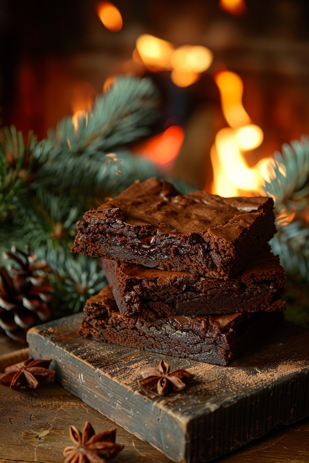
Operator: Can you estimate how long the chocolate brownie at (176, 330) is in millimeters? Use a full sentence.
Robot: In the real world, the longest dimension of the chocolate brownie at (176, 330) is about 83 millimeters.
Operator: Can you tell how far the star anise pod at (165, 379) is from the camera in millimeters? Use a full sentence.
Robot: Looking through the camera, the star anise pod at (165, 379) is about 289 millimeters away.
Operator: Do you know how wide the stack of brownies at (183, 272) is in millimeters? Use a full sentence.
Robot: Edge to edge, the stack of brownies at (183, 272) spans 99 millimeters.
Operator: Estimate the actual length of the cracked brownie crust at (177, 229). In millimeters, please. Use a full sentence.
Robot: Along its longest axis, the cracked brownie crust at (177, 229) measures 92 millimeters.
